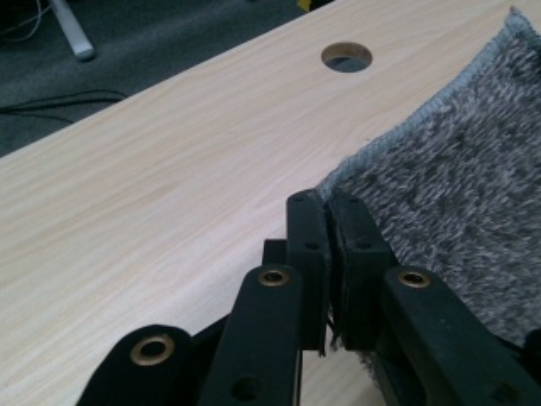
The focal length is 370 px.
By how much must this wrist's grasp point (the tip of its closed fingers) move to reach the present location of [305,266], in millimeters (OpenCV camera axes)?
(-9, 6, -37)

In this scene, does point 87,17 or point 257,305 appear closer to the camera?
point 257,305

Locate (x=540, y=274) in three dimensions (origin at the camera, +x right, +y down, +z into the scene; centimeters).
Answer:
(12.5, 3.3, 16.2)

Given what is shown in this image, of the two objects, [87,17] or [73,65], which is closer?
[73,65]

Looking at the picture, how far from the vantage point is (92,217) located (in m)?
0.272

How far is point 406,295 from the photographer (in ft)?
0.204

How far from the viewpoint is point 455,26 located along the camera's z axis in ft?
1.218

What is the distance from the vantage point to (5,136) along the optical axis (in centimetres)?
120.9

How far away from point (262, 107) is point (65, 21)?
1561 millimetres

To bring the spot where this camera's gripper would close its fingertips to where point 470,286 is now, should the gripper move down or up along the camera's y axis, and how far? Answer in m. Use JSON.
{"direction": "down", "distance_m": 0.030}

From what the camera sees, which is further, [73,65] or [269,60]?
[73,65]

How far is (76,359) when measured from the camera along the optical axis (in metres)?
0.217

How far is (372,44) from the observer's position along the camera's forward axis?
0.362 metres

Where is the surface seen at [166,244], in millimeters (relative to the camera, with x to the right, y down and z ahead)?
(-70, 28, 254)

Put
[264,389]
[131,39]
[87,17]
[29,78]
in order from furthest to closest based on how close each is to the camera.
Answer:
[87,17] > [131,39] > [29,78] > [264,389]

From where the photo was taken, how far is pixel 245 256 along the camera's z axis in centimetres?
24.4

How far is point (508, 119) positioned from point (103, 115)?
0.311 m

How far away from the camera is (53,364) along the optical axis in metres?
0.216

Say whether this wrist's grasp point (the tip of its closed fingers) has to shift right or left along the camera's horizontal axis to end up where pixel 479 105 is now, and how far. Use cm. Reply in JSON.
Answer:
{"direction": "right", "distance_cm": 6.5}

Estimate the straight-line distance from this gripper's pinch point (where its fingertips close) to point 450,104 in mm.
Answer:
73

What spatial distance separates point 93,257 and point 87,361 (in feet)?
0.219

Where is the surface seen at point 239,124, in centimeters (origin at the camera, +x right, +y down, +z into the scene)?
(-2.6, -6.7, 31.3)

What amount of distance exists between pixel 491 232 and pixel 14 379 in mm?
262

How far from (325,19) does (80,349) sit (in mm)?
374

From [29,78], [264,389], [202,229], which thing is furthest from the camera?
[29,78]

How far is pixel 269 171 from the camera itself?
0.282 m

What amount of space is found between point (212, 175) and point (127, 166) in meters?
0.069
